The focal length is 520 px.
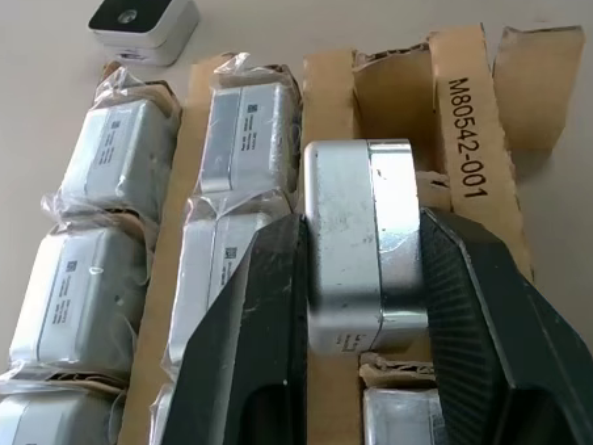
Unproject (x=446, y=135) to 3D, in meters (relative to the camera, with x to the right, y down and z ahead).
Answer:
(0.044, -0.025, 0.149)

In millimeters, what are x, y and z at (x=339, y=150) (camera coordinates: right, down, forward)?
(9, -15, 105)

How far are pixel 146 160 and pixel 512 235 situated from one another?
11.1 cm

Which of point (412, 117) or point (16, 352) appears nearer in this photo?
point (16, 352)

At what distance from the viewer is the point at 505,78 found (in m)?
0.16

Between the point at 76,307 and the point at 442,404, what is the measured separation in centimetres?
9.8

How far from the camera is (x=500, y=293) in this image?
6.9 cm

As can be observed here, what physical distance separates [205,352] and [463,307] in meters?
0.04

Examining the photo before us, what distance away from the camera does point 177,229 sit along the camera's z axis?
15.7 cm

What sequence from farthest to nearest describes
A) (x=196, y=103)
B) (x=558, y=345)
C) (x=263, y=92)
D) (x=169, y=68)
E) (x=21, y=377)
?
(x=169, y=68) > (x=196, y=103) > (x=263, y=92) > (x=21, y=377) > (x=558, y=345)

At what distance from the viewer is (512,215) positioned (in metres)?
0.13

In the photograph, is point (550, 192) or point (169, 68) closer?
point (550, 192)

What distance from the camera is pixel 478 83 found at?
151 mm

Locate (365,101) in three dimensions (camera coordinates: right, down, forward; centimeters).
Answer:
(2.3, -4.0, 16.8)

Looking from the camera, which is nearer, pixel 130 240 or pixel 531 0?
pixel 130 240

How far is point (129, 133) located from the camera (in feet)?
0.55

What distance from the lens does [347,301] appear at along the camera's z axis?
93 mm

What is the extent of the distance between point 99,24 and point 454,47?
0.17 m

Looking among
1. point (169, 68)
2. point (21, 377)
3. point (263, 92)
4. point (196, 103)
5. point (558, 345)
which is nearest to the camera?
point (558, 345)

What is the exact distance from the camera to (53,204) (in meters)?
0.16

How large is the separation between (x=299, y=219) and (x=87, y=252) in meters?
0.08

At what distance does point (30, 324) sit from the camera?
0.14 meters

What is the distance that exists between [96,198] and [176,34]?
121 millimetres
